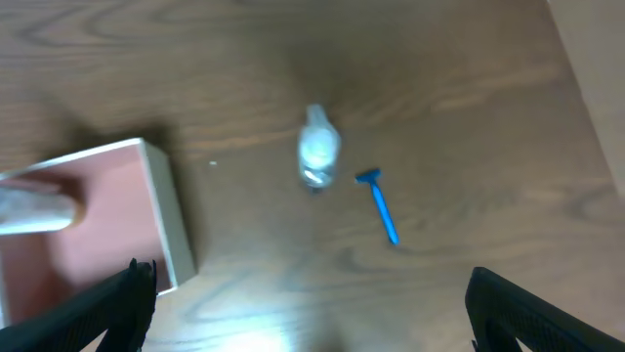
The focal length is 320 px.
In this image, the depth of the spot at pixel (495, 22) is roughly five hundred fifty-nine millimetres.
The 3D distance between the spot at pixel (495, 22) and the spot at pixel (168, 326) comes to seven hundred twenty-seven millimetres.
The spot at pixel (524, 330) has a depth from the camera of seventy millimetres.
Between the spot at pixel (524, 330) and the spot at pixel (223, 328), the distance is four hundred fifty-four millimetres.
The spot at pixel (205, 220) lies at roughly four hundred seventy-one millimetres from the camera.
The spot at pixel (168, 326) lies at roughly four hundred forty-four millimetres from the camera.
